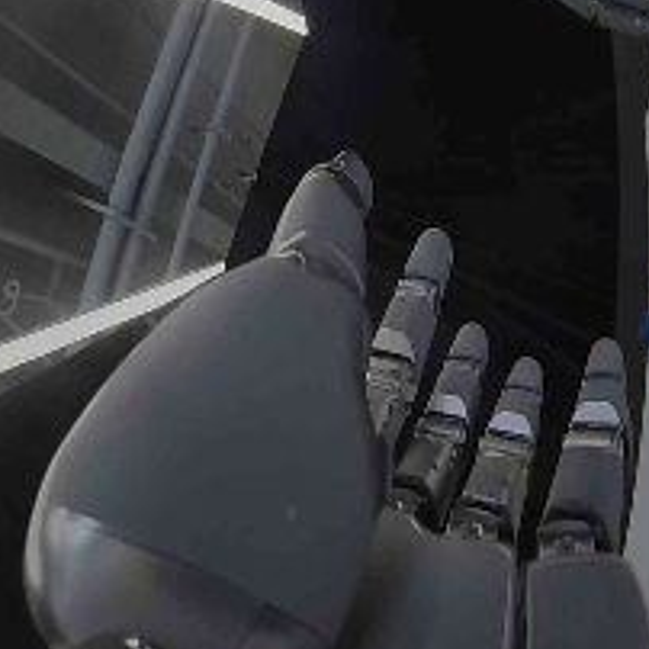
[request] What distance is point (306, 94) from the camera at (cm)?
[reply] The camera is 166.8 cm from point (306, 94).
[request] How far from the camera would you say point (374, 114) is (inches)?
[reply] Looks like 58.4 in.
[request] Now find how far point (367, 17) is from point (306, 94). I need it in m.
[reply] approx 0.371 m
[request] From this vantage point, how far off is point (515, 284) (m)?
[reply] Its depth is about 1.170 m.
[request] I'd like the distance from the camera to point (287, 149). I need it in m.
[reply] It's about 1.704 m away.
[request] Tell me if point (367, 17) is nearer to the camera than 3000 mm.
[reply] yes
